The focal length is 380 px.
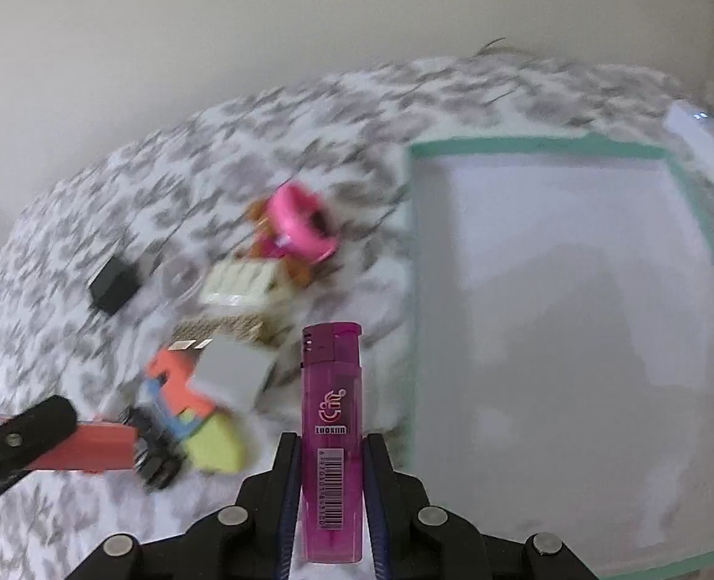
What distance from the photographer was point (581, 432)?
0.558ft

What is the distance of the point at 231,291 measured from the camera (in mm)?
227

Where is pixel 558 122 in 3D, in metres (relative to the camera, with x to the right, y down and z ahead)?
(0.192, -0.165, 0.300)

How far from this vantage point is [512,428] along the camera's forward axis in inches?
7.18

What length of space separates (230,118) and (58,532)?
50.9 centimetres

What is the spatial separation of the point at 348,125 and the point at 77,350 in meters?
0.358

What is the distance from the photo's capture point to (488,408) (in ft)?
0.629

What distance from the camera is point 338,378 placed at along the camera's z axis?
11.7 cm

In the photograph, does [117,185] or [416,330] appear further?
[117,185]

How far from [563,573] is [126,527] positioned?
283 mm

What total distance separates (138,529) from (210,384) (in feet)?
0.433

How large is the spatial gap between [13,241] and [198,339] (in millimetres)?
690

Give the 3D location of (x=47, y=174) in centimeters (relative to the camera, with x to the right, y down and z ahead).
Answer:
(-67.1, -29.1, 60.7)

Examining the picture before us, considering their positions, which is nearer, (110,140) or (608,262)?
(608,262)

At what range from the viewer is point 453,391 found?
0.662 feet

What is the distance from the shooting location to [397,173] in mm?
305

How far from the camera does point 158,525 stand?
0.196m

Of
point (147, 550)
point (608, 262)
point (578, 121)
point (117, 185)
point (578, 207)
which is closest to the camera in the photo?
point (147, 550)

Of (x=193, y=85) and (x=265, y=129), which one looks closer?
(x=265, y=129)

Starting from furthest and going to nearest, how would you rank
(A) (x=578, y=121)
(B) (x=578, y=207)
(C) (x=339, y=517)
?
(A) (x=578, y=121) > (B) (x=578, y=207) > (C) (x=339, y=517)

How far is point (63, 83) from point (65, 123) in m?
0.096

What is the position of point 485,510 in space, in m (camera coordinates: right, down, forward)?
(0.069, 0.110, 0.163)

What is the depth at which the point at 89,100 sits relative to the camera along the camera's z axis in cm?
47.8
